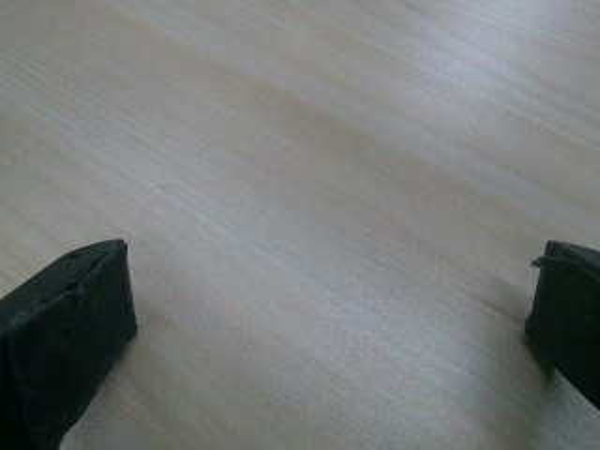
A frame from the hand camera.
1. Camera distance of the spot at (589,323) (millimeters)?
Roughly 69 millimeters from the viewpoint.
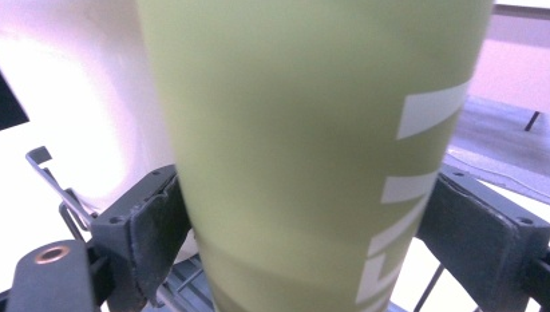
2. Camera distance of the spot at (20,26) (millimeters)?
Roughly 95 millimeters from the viewpoint.
